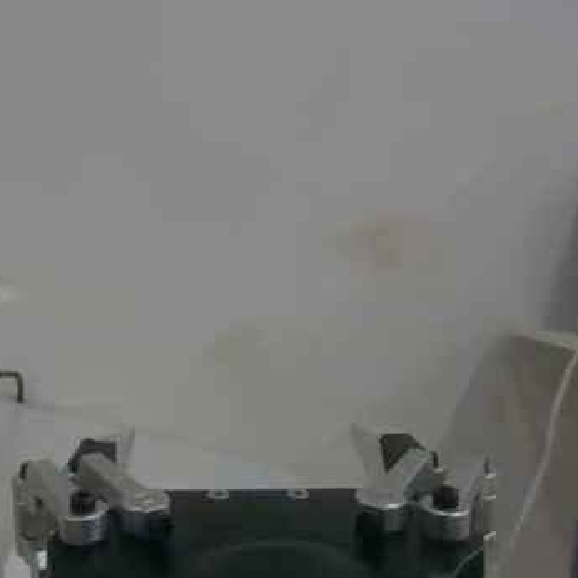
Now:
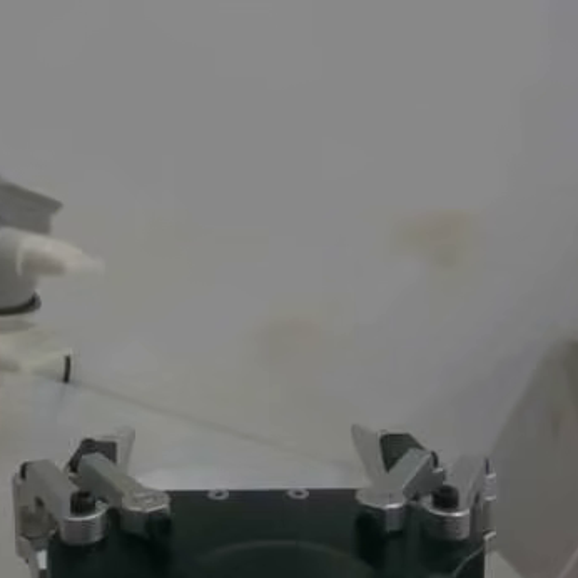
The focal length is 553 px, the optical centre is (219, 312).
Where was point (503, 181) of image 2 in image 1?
[435, 183]
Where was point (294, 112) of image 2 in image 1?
[230, 127]
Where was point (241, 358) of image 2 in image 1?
[192, 367]
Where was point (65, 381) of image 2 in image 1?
[19, 400]
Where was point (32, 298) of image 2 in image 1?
out of view
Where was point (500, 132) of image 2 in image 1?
[429, 137]
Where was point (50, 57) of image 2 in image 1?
out of view
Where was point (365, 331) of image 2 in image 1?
[310, 335]
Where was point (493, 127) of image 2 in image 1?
[423, 132]
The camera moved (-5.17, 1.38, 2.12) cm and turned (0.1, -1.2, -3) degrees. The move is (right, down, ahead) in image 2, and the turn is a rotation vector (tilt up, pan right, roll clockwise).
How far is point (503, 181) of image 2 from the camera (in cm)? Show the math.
Match in image 1: (435, 183)
Lens distortion: small
Without the rotation = (435, 183) rotated by (-0.1, 1.2, 3) degrees = (455, 195)
Shift in x = 455 - 503 = -48 px
Pixels from centre = 455 - 219 = 236 px
Depth = (focal length * move right - pixels from centre * move ahead) / shift = (553 * (-5.17) - 236 * 2.12) / (-48) = (-2859.01 - 500.32) / (-48) = -3359.33 / (-48) = 70.0 cm
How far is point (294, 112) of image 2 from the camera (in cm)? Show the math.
Match in image 1: (230, 127)
Lens distortion: small
Without the rotation = (230, 127) rotated by (-0.1, 1.2, 3) degrees = (251, 129)
Shift in x = 251 - 294 = -43 px
Pixels from centre = 251 - 219 = 32 px
Depth = (focal length * move right - pixels from centre * move ahead) / shift = (553 * (-5.17) - 32 * 2.12) / (-43) = (-2859.01 - 67.84) / (-43) = -2926.85 / (-43) = 68.1 cm
